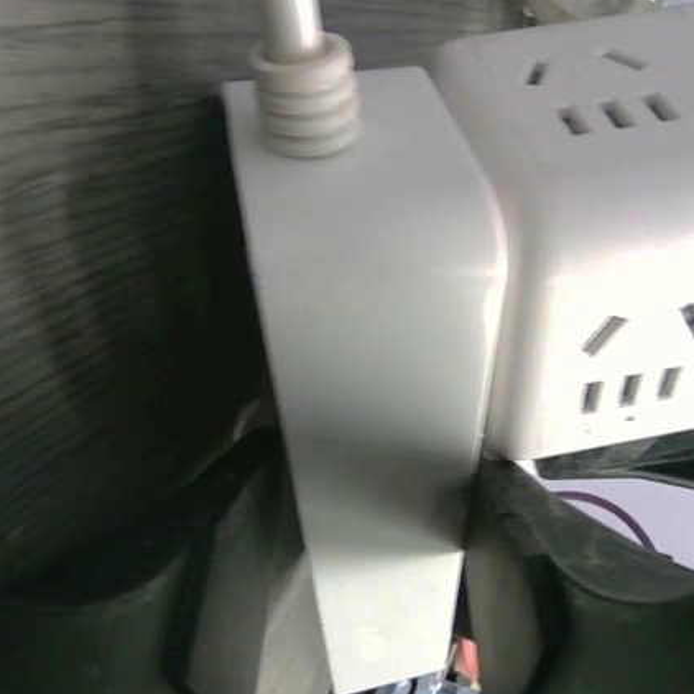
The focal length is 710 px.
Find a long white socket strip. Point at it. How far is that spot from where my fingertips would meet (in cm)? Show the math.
Where the fingertips would meet: at (366, 445), depth ≈ 14.9 cm
Long white socket strip: at (370, 222), depth ≈ 8.5 cm
Forward = object depth - fingertip depth = 8.5 - 14.9 = -6.4 cm
Right of the fingertips ≈ 0.2 cm
Down from the fingertips ≈ -3.4 cm
Straight-line distance = sqrt(forward^2 + right^2 + down^2) = sqrt((-6.4)^2 + 0.2^2 + (-3.4)^2) = 7.2 cm
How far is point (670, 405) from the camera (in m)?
0.117
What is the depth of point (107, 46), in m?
0.087
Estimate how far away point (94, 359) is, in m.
0.102
